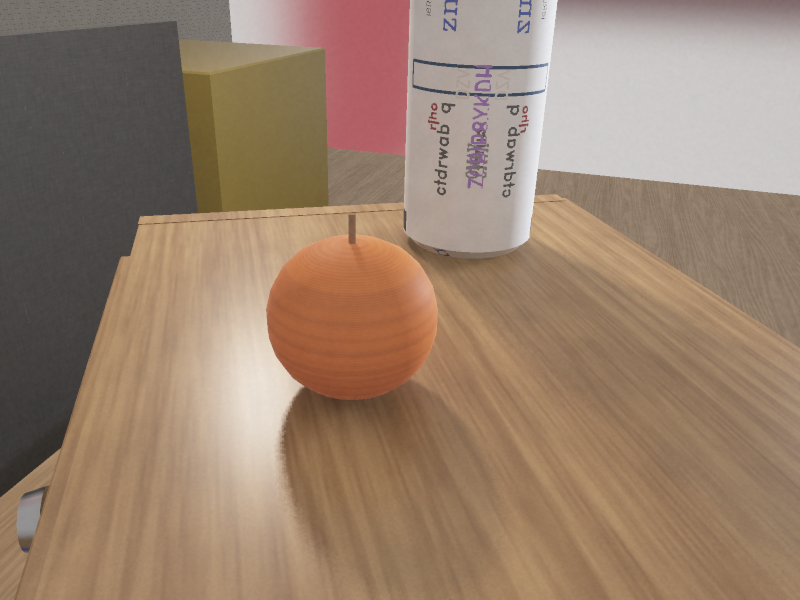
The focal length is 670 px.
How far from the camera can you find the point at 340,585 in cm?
16.5

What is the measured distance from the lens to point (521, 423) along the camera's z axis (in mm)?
228

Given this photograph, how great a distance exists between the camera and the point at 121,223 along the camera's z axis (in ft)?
3.33

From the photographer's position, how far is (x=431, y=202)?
348 millimetres

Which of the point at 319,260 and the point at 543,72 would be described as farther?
the point at 543,72

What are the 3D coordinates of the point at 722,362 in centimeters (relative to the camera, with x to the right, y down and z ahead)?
(12.9, 2.5, 26.8)

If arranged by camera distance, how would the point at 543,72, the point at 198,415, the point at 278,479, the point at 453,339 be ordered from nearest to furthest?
the point at 278,479 < the point at 198,415 < the point at 453,339 < the point at 543,72

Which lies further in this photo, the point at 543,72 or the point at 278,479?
the point at 543,72

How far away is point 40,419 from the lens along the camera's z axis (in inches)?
36.12

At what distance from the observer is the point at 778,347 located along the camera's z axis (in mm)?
280

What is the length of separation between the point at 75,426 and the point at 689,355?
0.24 metres

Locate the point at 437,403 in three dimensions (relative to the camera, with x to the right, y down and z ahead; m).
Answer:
(0.013, 0.037, 0.237)

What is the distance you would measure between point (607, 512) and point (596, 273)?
0.582 ft

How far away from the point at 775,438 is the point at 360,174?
426.8 centimetres

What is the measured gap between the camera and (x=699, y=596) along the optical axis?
0.542 feet

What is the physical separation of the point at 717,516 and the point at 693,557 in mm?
20

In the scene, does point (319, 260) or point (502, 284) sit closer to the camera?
point (319, 260)

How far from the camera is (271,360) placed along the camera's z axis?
260 millimetres

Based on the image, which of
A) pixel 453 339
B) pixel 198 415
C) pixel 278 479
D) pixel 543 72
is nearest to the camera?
pixel 278 479

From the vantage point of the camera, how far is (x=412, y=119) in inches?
13.50

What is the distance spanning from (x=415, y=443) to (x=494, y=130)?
173 millimetres

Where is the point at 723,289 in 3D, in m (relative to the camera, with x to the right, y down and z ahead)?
(1.396, -0.045, 2.882)

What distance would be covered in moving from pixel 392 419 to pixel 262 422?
1.72 inches
